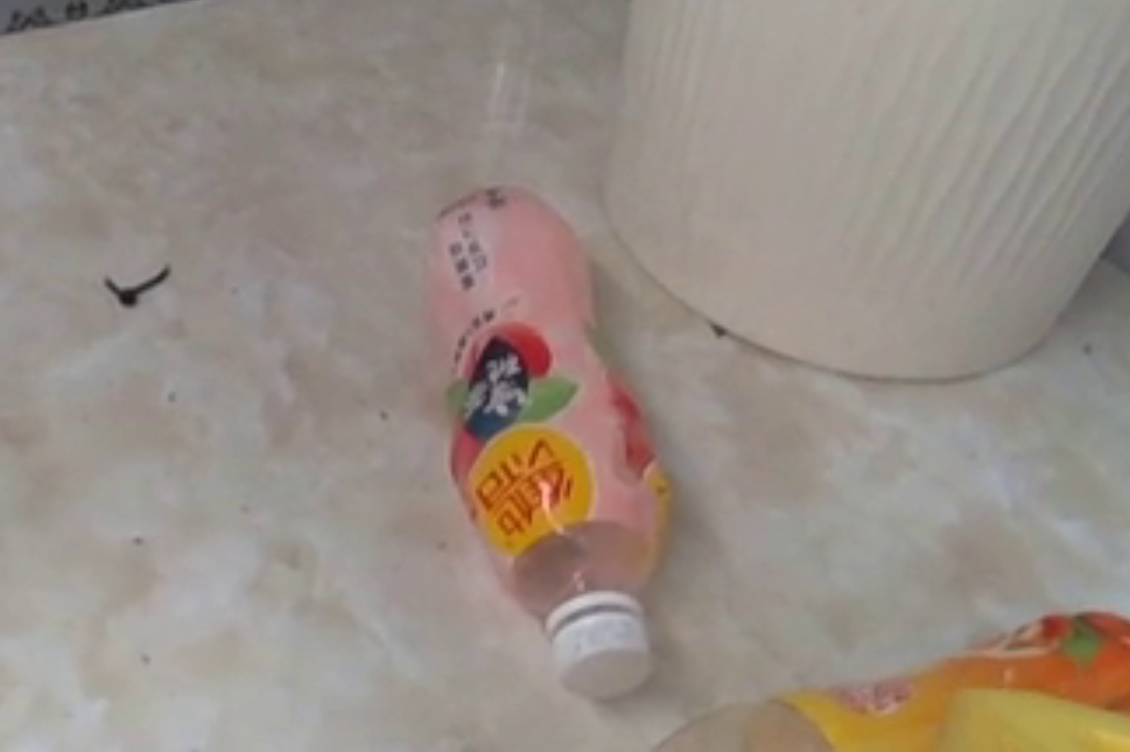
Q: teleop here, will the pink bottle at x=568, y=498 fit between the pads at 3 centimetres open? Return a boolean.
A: false
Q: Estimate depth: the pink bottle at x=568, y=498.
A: ~43.5 centimetres
